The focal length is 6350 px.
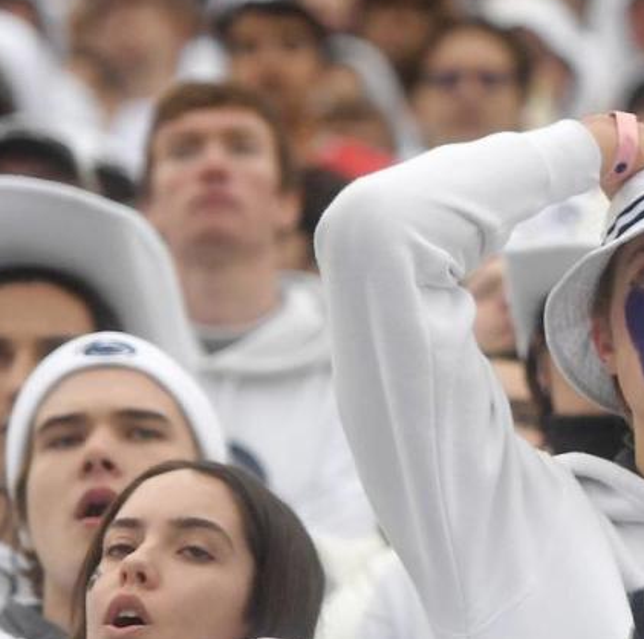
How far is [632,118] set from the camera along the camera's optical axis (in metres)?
9.44

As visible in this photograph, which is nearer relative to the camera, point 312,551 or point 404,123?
point 312,551

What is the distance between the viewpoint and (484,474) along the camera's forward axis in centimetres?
891

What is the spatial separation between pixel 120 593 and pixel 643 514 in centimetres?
81

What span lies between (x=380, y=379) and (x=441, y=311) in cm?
14

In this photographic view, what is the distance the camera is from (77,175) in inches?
584

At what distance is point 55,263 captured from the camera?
12851 mm

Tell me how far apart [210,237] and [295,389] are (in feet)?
1.46

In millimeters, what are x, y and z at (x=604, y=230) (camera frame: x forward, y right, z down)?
(9385, 419, -132)

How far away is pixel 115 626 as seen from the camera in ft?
30.8

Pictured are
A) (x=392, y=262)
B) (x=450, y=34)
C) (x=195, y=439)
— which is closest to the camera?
(x=392, y=262)

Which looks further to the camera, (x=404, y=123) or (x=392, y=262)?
(x=404, y=123)

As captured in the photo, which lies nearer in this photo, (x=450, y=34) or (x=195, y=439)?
(x=195, y=439)

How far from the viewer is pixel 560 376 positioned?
11.2 meters

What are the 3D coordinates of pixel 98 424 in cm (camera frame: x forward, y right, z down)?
(1105, -39, 18)

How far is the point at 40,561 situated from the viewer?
1099cm

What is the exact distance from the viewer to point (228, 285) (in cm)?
1502

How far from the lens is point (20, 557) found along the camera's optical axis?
38.3 feet

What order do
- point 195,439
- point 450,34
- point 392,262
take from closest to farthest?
point 392,262 → point 195,439 → point 450,34

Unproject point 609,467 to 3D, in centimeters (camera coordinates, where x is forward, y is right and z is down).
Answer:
(925, 42, 22)

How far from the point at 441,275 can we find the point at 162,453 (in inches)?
88.3

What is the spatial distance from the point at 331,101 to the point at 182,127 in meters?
5.18

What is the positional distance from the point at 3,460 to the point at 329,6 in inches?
590
